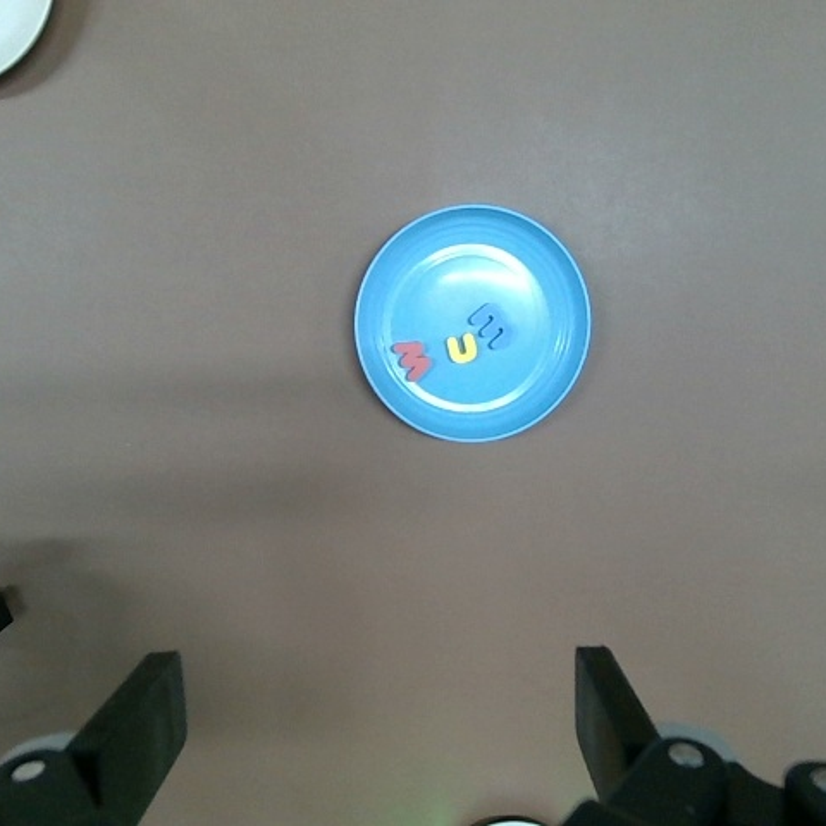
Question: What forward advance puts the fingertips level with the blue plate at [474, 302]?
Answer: Approx. 422 mm

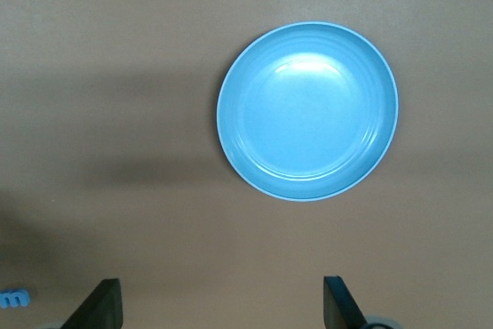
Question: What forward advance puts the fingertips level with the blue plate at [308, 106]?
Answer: Approx. 235 mm

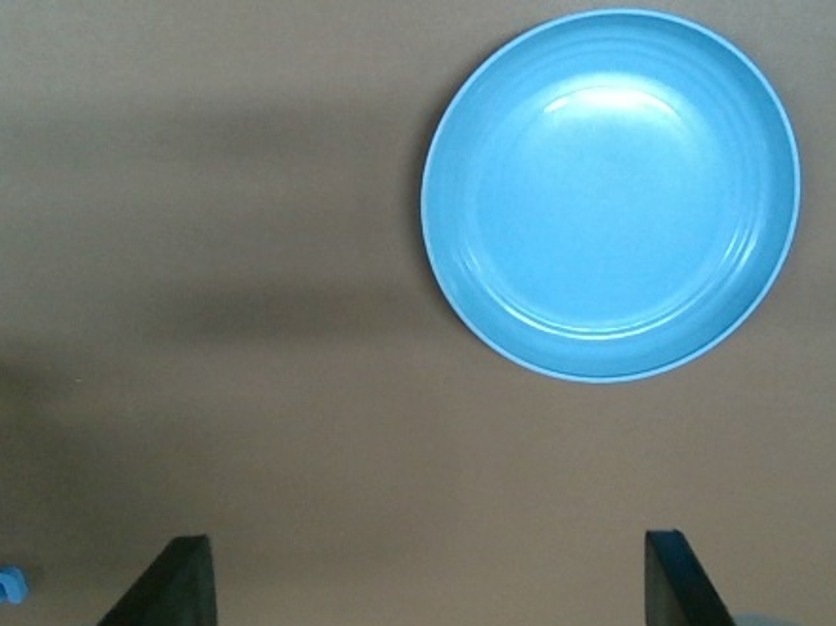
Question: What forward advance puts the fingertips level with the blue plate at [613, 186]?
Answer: Approx. 243 mm

